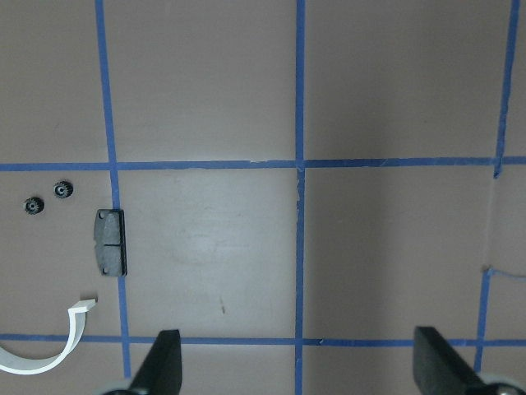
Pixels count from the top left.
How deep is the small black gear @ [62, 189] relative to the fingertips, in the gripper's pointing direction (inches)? 12.8
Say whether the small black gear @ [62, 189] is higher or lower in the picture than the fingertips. higher
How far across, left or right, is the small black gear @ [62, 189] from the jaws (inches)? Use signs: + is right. -10.7
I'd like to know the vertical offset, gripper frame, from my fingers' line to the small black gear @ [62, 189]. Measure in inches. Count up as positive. +1.3
